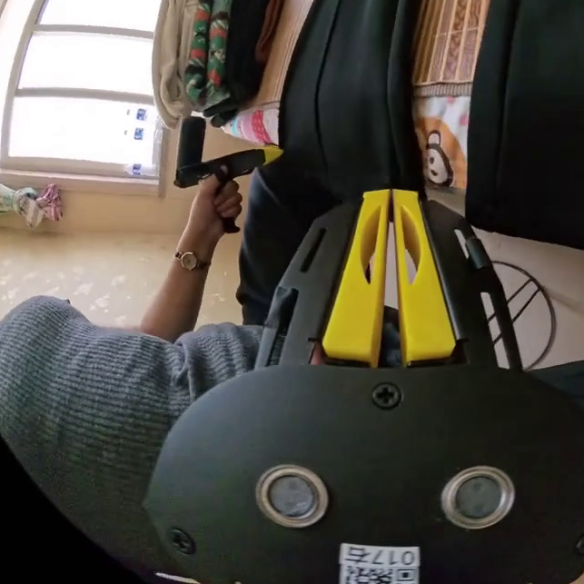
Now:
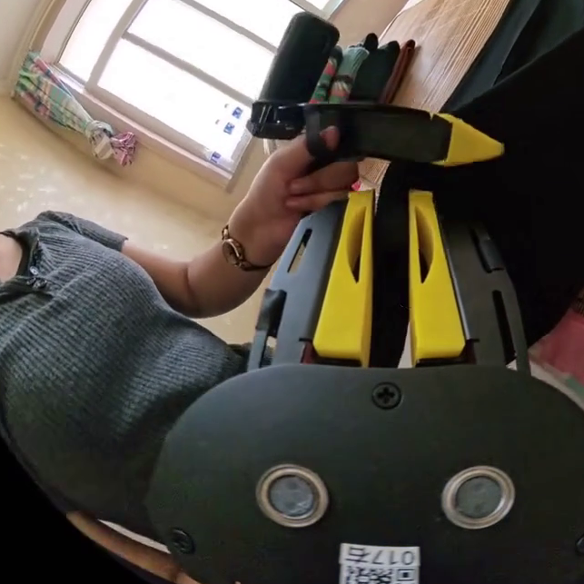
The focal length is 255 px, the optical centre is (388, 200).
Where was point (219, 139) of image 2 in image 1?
[133, 149]
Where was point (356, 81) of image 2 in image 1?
[232, 15]
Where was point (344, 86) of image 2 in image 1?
[220, 24]
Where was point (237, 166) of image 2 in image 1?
[160, 169]
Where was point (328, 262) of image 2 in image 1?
moved
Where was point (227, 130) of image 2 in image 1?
[138, 136]
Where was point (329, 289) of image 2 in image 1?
moved
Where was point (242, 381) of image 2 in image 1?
on the gripper
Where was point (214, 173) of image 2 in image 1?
[141, 186]
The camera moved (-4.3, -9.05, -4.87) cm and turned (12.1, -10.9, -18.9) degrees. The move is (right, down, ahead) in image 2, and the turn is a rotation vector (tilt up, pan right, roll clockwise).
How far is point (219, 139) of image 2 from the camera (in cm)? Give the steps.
In image 1: (133, 149)
Lens distortion: too large to triangulate
Estimated depth ≈ 148.7 cm
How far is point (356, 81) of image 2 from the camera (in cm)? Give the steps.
In image 1: (232, 15)
Lens distortion: too large to triangulate
Estimated depth ≈ 62.5 cm
